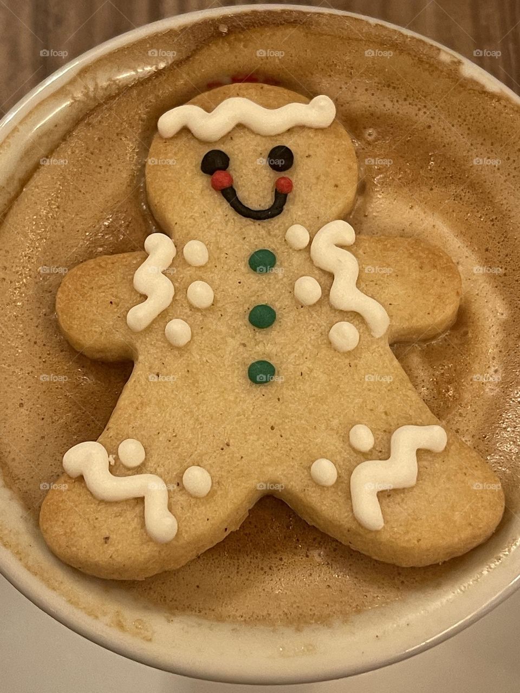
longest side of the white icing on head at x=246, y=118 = 2.9 cm
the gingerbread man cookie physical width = 6.8 cm
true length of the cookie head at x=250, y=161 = 3.4 cm
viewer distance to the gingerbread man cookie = 14.0 cm
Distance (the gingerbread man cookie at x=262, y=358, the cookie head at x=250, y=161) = 3.4 cm
